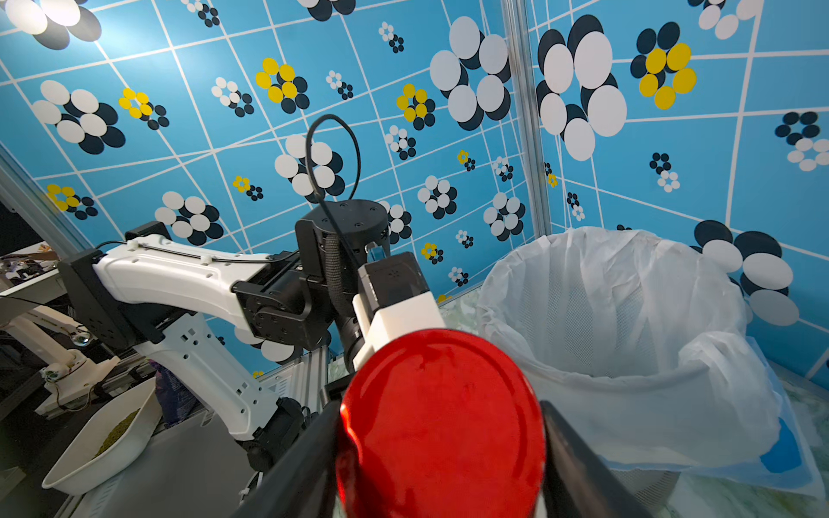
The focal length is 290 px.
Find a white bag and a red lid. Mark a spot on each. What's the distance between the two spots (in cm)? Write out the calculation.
White bag: pixel (614, 314), depth: about 41.1 cm
Red lid: pixel (441, 437), depth: about 7.9 cm
Offset across the image: about 25.9 cm
Depth offset = 41.1 - 7.9 = 33.2 cm
Straight-line distance = sqrt(offset across the image^2 + depth offset^2) = sqrt(25.9^2 + 33.2^2) = 42.1 cm
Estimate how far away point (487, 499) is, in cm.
7.1
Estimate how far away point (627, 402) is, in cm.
22.7
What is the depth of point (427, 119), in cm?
68.6
